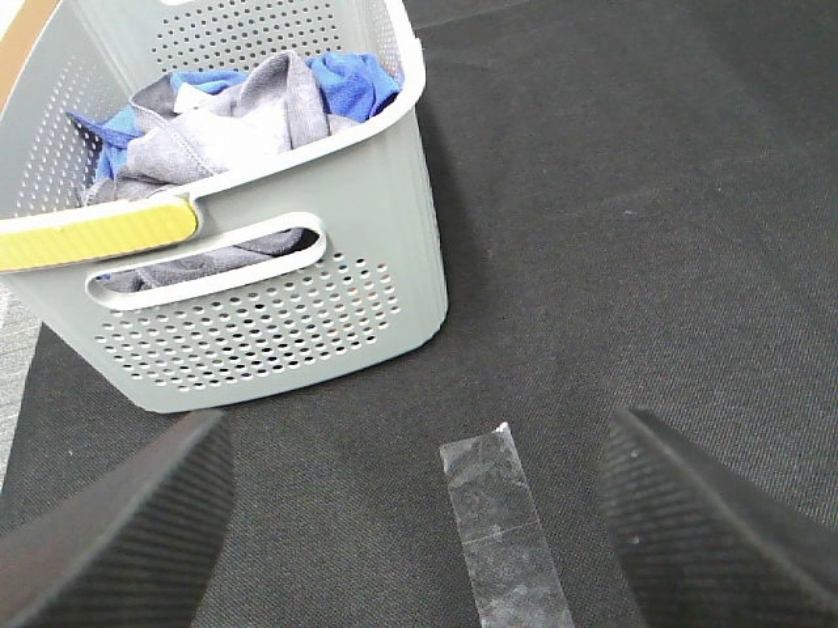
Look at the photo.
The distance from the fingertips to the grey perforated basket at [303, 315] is 26.6 cm.
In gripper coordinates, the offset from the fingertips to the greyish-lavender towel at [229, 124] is 12.2 cm to the left, 1.8 cm up and 35.2 cm forward.
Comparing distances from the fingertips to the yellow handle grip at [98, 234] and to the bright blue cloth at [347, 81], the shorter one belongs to the yellow handle grip.
